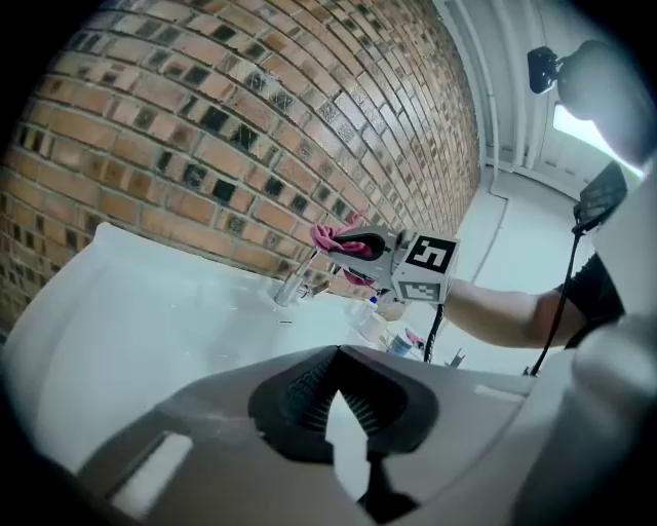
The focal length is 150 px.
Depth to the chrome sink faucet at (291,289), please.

16.8 inches.

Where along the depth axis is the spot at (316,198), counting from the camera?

Around 16.4 inches.

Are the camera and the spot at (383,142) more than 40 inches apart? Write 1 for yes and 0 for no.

0

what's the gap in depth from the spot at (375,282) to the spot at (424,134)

About 10.1 inches further away.

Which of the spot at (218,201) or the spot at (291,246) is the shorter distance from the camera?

It looks like the spot at (218,201) is nearer.

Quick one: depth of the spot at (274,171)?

12.7 inches, roughly.

